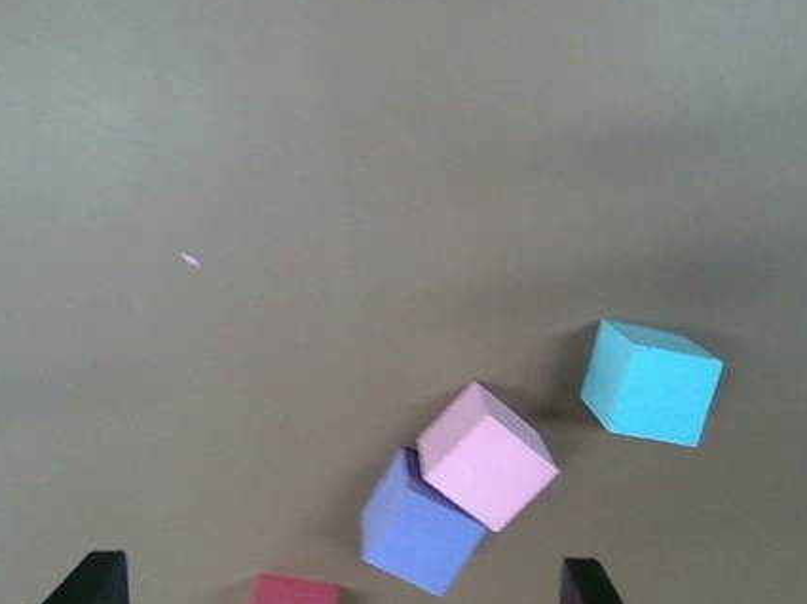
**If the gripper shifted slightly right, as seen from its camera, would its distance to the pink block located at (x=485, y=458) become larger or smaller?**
smaller

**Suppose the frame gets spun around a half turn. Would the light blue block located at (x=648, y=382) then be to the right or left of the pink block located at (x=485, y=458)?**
left

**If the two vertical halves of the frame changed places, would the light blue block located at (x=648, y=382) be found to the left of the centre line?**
yes

